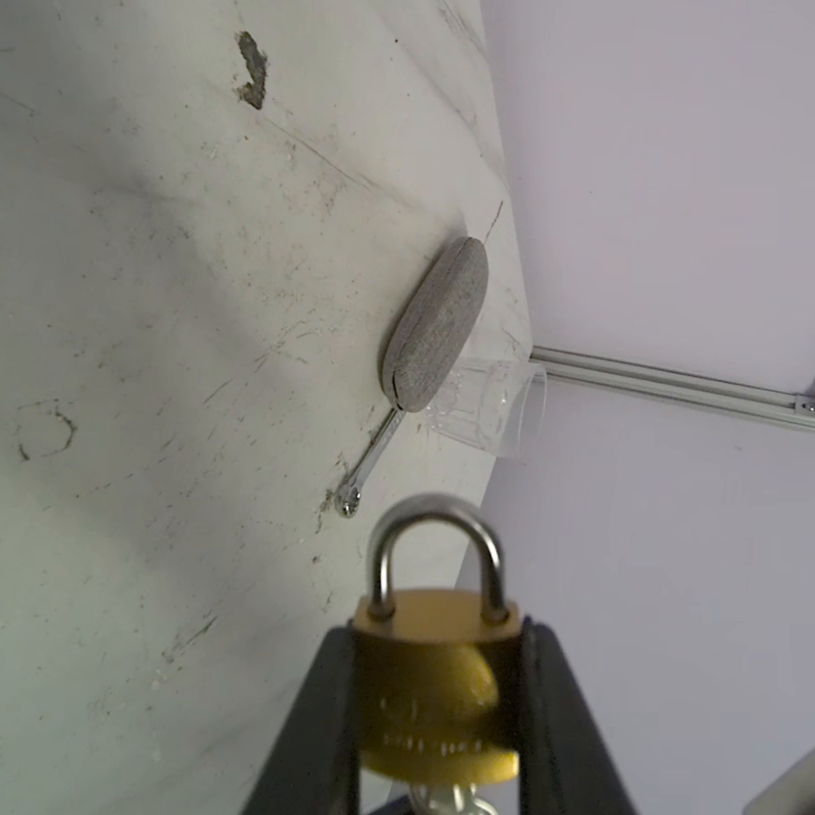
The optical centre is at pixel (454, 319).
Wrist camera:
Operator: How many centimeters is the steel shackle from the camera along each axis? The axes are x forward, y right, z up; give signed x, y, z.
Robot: 9.9, -0.3, -2.9
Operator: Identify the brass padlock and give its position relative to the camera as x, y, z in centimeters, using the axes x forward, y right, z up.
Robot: 8.5, -0.1, -4.2
